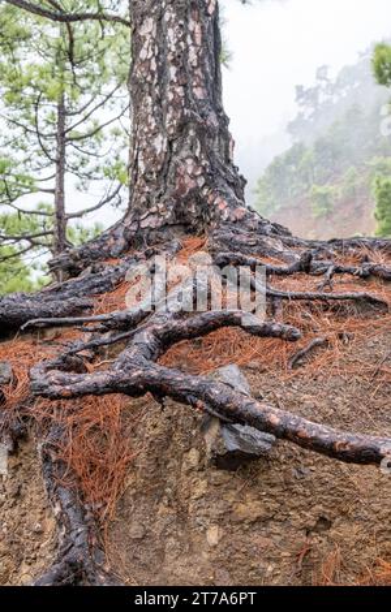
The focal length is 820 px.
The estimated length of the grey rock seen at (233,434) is 0.41 m.
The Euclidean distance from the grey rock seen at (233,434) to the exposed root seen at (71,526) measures 0.74 m.
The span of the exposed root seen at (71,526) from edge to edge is 0.15 m.
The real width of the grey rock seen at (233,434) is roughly 0.29 m.
